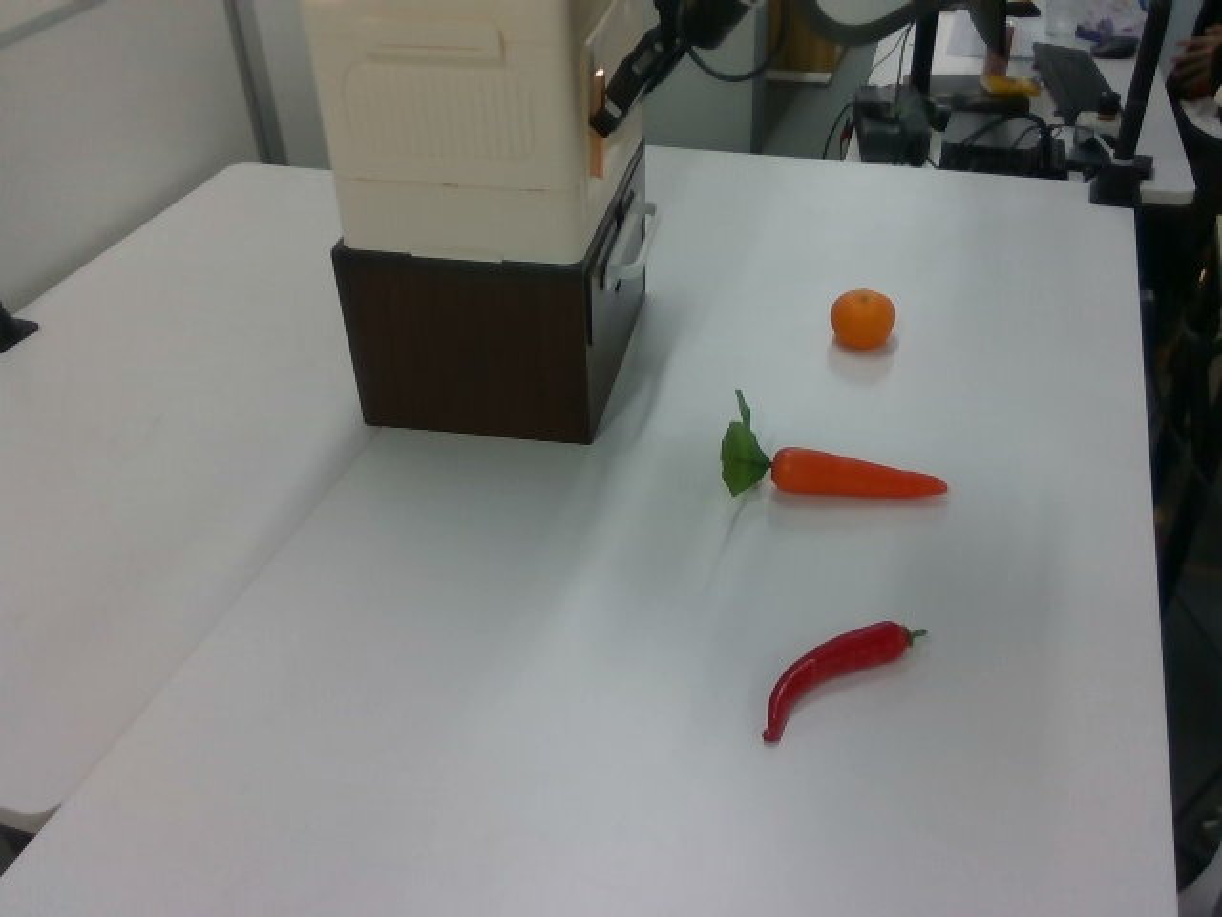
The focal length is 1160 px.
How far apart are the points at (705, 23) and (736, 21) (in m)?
0.031
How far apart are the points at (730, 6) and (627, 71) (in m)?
0.101
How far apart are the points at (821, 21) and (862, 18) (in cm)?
3.2
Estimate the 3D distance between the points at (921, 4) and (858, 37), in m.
0.049
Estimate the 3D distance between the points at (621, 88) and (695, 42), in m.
0.075
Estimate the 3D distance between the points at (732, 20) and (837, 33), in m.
0.148
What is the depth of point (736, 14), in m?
0.978
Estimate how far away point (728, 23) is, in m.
0.985
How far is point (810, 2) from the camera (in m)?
0.853
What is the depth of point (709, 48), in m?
1.003
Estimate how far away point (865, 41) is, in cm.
86.3
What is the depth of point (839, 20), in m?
0.847
